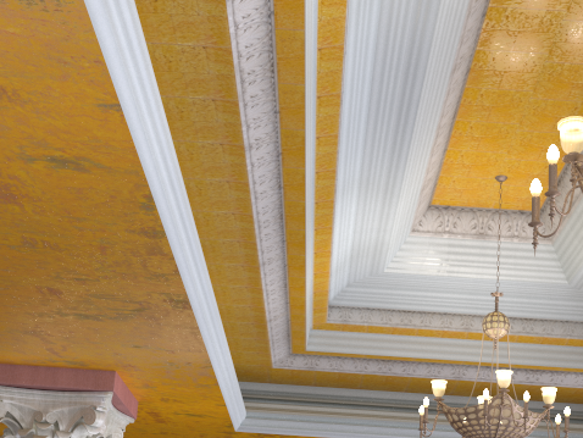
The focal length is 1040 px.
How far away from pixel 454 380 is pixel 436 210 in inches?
66.8

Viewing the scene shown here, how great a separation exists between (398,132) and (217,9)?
8.02ft

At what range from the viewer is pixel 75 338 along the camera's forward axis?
691 cm

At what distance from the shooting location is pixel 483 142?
301 inches

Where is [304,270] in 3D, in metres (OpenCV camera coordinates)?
(0.09, 0.36, 7.30)

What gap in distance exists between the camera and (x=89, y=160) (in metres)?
4.35

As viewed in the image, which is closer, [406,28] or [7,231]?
[7,231]

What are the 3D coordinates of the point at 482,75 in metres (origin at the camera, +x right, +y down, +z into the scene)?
(1.20, -0.88, 6.83)

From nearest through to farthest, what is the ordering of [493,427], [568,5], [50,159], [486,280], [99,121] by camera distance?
[99,121] < [50,159] < [568,5] < [493,427] < [486,280]

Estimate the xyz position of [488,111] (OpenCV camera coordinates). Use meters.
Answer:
(1.32, -0.69, 7.25)

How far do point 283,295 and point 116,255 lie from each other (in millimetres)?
2585

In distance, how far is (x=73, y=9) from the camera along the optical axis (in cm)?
337

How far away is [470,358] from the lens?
9.18 metres

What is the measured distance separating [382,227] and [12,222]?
3.52m

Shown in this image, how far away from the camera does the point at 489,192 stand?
841cm

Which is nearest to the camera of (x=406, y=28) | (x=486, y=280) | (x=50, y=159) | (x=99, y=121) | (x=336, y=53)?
(x=99, y=121)

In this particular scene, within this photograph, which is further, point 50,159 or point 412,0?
point 412,0

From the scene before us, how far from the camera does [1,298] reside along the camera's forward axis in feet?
20.3

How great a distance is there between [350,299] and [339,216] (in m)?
1.86

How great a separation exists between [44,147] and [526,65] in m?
3.48

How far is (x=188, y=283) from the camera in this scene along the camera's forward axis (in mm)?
5742

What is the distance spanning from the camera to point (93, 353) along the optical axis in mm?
7233
